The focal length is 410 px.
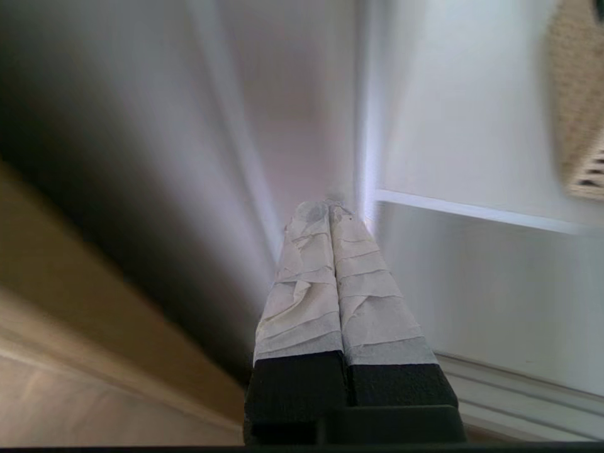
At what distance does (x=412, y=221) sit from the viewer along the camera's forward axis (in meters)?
0.908

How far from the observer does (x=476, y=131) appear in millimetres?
452

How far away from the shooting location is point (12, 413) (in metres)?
0.830

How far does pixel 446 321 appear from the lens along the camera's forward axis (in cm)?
78.6

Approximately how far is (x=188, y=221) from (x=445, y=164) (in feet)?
0.896

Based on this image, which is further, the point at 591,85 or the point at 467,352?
the point at 467,352

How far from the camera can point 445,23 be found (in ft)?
1.824

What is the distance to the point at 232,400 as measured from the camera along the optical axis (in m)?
0.506

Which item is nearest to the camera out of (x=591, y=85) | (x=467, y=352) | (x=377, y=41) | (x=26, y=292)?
(x=26, y=292)

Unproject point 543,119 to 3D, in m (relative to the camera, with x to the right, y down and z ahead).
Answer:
(0.257, -0.114, 0.449)

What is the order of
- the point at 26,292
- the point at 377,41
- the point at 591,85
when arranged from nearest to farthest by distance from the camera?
the point at 26,292, the point at 377,41, the point at 591,85

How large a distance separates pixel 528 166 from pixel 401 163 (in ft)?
0.400

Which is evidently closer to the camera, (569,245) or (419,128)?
(419,128)

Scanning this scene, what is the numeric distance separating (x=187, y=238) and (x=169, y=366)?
0.110 meters

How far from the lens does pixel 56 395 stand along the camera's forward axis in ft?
2.746

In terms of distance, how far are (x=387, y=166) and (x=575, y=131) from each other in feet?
0.558

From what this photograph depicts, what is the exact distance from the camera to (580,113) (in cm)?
38.1

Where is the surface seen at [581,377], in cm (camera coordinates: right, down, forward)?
(47.6, 25.9, 71.5)

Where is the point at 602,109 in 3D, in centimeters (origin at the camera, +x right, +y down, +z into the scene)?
(24.1, -9.4, 34.0)

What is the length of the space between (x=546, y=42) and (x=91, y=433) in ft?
3.254

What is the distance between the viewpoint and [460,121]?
18.18 inches

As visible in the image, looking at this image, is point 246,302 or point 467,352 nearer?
point 246,302

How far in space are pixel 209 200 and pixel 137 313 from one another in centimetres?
10.0
